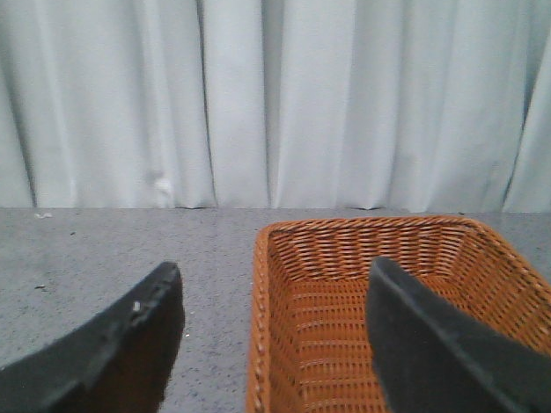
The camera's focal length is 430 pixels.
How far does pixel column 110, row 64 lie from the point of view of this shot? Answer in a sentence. As far as I can tell, pixel column 110, row 64 is 57.8 cm from the camera.
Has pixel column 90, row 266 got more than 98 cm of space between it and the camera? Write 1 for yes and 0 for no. 0
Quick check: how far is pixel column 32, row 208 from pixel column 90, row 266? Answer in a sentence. A straight line from pixel column 32, row 208 to pixel column 90, row 266 would be 22.2 cm long.
